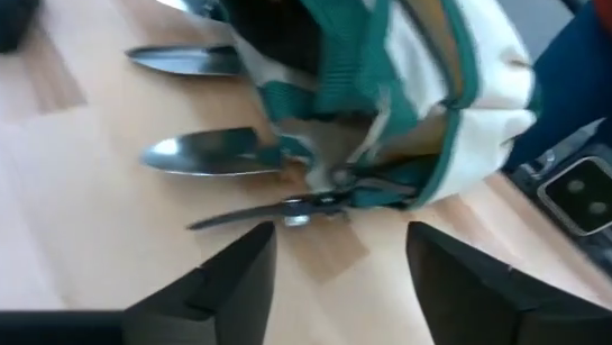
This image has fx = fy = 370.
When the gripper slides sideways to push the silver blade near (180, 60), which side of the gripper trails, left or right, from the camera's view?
Right
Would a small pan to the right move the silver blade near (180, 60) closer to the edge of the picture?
Yes
